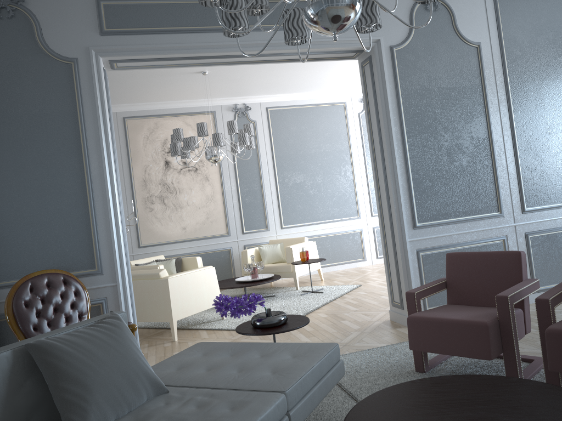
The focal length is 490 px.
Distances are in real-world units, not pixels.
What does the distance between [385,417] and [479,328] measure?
2.88 feet

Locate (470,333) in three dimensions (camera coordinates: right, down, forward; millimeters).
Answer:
(922, 643, 2374)

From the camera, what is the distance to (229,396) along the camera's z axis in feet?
5.72

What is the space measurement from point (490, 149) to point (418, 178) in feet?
2.31

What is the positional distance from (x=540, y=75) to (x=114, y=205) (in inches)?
142

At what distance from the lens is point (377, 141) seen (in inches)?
153

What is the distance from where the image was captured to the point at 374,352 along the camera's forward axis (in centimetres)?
319

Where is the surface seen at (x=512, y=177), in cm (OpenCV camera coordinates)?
(191, -20, 401)

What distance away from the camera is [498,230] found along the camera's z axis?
395 cm

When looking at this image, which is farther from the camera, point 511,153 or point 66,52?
point 511,153

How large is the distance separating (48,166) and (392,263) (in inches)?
103

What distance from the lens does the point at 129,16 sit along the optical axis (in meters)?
3.32

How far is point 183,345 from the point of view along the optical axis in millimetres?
4039

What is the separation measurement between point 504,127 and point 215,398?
11.0 feet

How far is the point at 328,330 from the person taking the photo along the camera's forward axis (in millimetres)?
3949

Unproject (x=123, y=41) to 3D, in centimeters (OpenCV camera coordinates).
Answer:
(-107, -109, 331)

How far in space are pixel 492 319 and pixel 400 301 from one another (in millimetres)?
1463

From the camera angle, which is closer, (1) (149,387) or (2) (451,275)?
(1) (149,387)

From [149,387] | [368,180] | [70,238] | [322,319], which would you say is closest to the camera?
[149,387]

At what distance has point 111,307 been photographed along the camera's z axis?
3.20m

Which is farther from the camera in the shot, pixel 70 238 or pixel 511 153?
pixel 511 153

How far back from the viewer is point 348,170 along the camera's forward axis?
7571 millimetres

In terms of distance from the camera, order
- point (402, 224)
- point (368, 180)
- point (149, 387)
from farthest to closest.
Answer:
point (368, 180) → point (402, 224) → point (149, 387)
